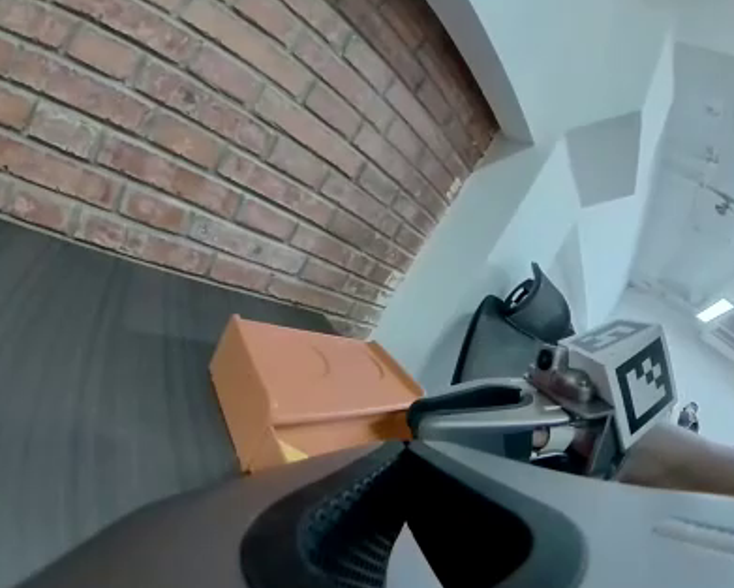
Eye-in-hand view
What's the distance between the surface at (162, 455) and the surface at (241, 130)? It comes to 18 inches.
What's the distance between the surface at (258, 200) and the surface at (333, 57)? It comes to 11 inches.
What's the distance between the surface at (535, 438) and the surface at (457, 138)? It comes to 28 inches.
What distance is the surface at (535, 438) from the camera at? The depth is 6 inches.
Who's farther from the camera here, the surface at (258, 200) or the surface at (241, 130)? That's the surface at (258, 200).
